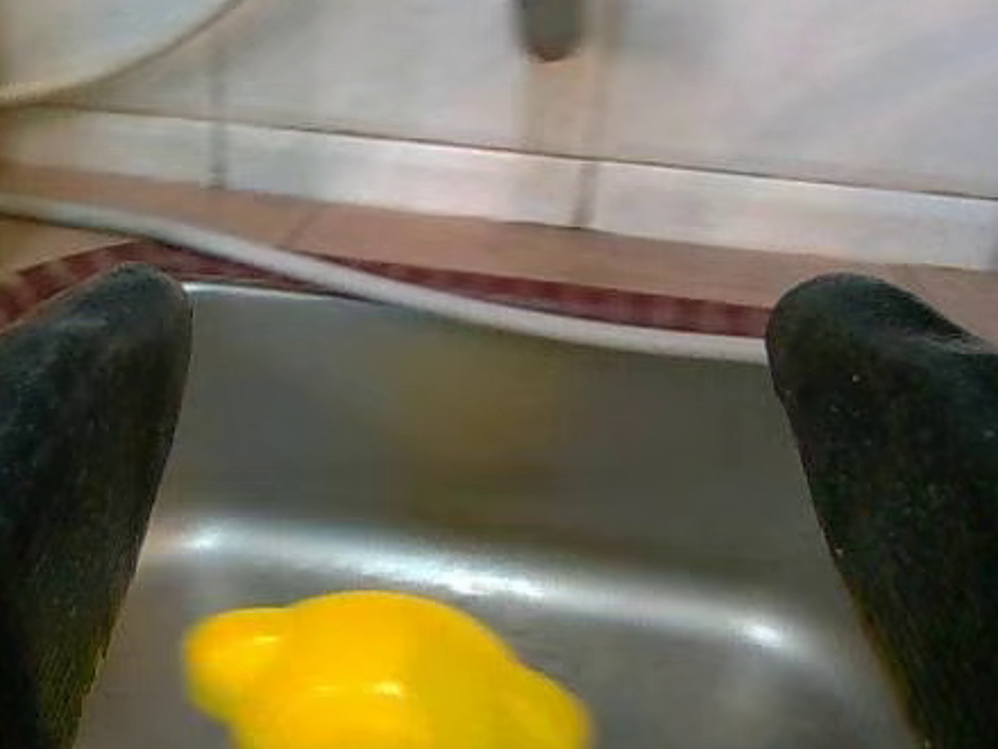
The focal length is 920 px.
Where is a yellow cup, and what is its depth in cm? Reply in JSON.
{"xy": [386, 707], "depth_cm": 33.2}
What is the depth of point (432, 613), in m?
0.359
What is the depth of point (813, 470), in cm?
9.1
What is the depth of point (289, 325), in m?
0.399
